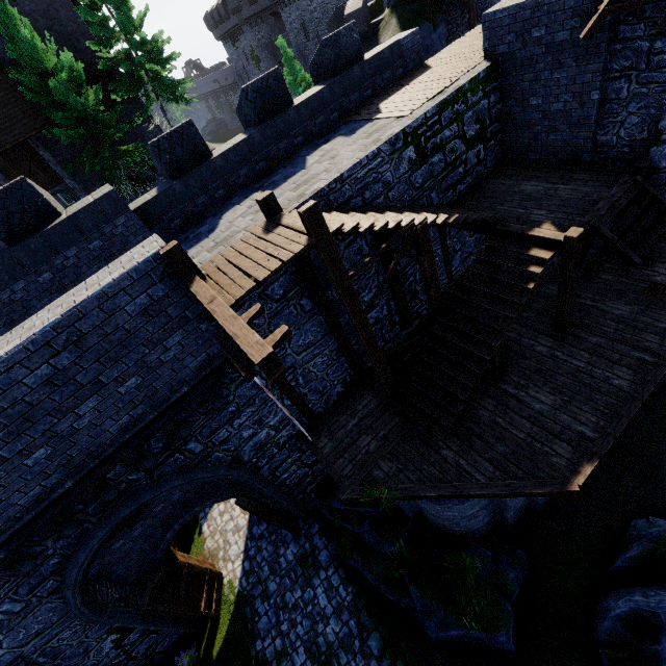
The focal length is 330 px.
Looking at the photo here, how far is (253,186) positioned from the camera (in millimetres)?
9578

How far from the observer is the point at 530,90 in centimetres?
903

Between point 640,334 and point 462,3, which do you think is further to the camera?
point 462,3

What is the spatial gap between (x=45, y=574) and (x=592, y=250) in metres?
17.2

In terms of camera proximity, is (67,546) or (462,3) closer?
(67,546)

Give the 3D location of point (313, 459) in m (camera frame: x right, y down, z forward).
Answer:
(-0.67, 4.41, 11.62)

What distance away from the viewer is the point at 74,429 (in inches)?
241

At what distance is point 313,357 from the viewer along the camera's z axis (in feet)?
31.4

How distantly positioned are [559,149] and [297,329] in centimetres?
900

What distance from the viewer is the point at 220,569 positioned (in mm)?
12742

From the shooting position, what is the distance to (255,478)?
392 inches

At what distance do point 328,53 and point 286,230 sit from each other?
7.46m

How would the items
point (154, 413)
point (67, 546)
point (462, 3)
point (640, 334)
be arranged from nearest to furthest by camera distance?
point (154, 413), point (67, 546), point (640, 334), point (462, 3)

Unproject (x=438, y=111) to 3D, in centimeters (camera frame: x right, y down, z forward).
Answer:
(272, -570, 859)

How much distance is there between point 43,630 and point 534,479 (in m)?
12.2

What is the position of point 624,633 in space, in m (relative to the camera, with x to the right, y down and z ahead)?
(6.62, 6.81, 7.55)

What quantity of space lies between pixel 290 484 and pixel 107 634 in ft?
20.4

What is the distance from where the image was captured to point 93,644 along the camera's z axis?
9.18 m

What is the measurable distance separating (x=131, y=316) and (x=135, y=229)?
379cm

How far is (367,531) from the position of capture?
10.7 metres

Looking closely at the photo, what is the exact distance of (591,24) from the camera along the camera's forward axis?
6719 millimetres

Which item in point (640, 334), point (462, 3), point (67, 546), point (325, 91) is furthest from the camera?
point (462, 3)
